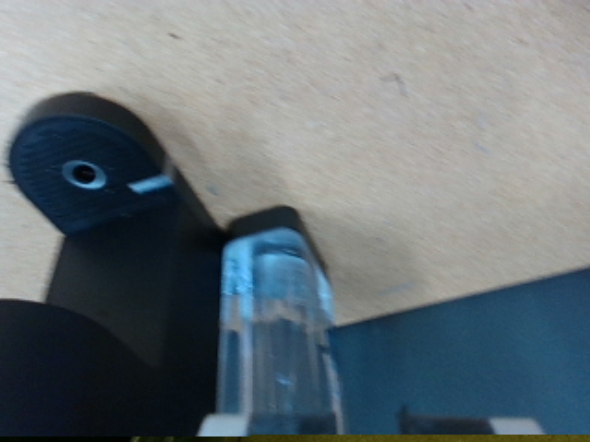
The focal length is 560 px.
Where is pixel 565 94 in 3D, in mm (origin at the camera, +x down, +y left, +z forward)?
(-103, -214, 467)

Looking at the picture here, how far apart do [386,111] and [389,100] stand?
0.01m

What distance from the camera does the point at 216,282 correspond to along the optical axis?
50.3 cm

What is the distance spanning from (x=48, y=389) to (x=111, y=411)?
40 mm

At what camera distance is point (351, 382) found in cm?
64.3

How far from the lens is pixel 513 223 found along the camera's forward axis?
57.4 centimetres

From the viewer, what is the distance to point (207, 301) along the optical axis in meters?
0.47

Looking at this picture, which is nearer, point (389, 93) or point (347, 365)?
point (389, 93)

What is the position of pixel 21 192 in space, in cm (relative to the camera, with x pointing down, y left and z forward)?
(-2.3, 23.3, 46.8)

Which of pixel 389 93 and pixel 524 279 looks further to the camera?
pixel 524 279

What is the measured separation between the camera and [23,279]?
592 millimetres

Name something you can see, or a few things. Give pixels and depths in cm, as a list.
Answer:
- keurig machine [129,295]: 42.6 cm

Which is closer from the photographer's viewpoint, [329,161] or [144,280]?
[144,280]

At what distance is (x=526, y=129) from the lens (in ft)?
1.61

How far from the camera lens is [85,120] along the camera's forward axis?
0.42 metres

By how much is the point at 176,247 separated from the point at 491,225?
31.8 centimetres

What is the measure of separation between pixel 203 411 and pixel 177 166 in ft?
0.69

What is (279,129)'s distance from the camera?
18.71 inches
